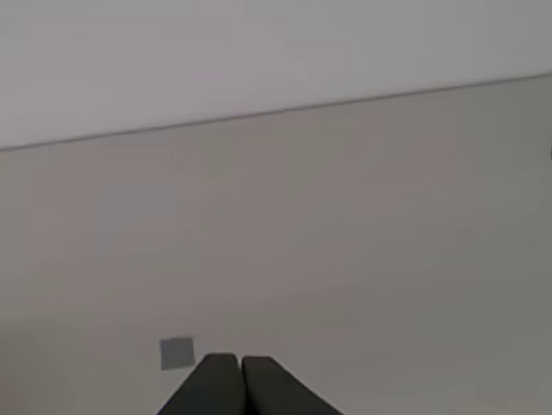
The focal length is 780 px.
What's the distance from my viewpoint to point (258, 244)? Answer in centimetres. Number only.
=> 63.1
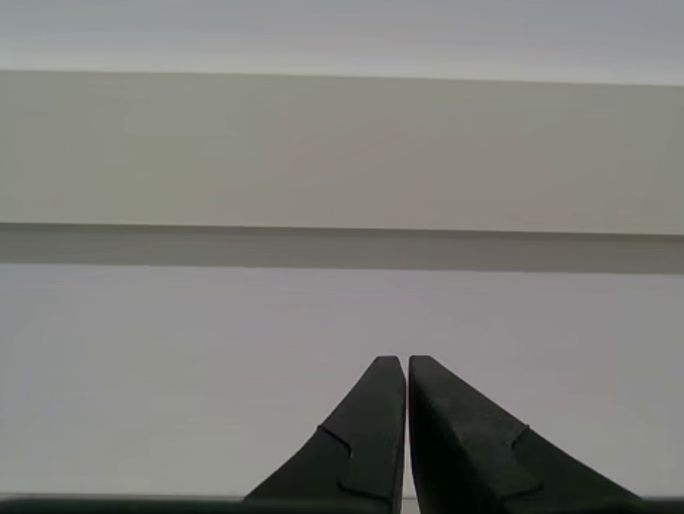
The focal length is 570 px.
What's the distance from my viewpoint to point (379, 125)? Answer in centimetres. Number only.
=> 41.8
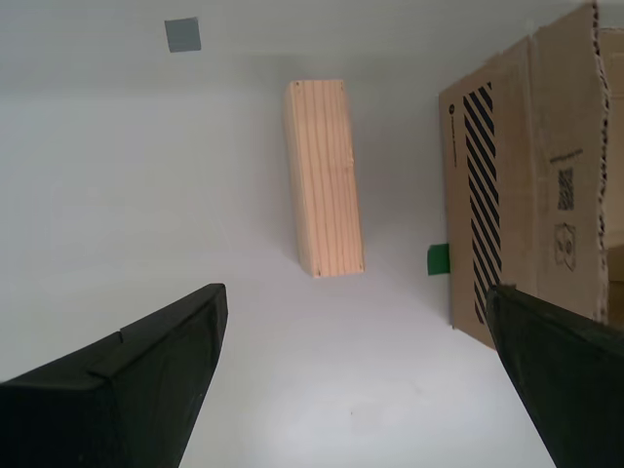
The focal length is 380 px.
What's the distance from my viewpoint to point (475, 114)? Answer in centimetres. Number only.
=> 26.6
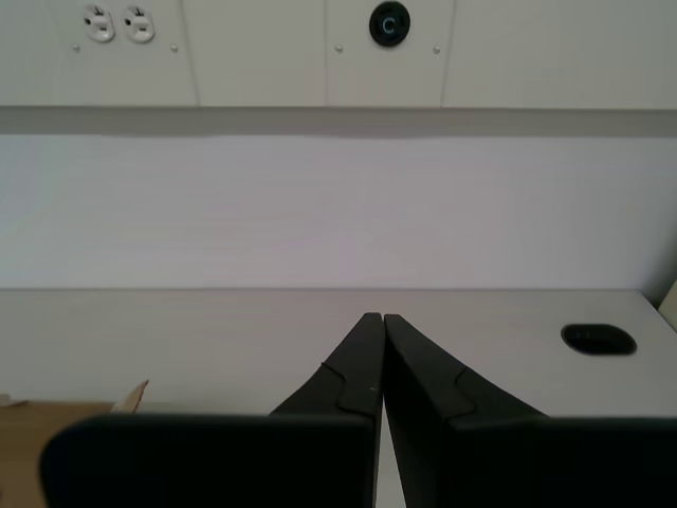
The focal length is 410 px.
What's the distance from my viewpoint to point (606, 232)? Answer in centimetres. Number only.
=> 58.1
